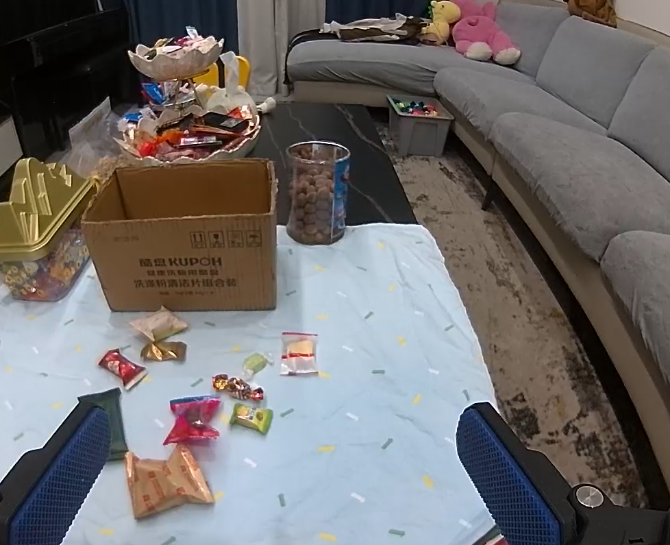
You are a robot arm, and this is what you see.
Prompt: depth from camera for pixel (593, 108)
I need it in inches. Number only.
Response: 59.3

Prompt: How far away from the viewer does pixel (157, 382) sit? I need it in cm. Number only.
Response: 44.8

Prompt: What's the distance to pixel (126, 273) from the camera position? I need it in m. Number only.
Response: 0.480

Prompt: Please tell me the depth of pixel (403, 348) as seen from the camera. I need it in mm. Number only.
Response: 513

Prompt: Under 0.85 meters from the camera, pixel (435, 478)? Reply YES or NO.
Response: YES

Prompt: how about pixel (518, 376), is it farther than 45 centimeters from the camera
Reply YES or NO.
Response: YES

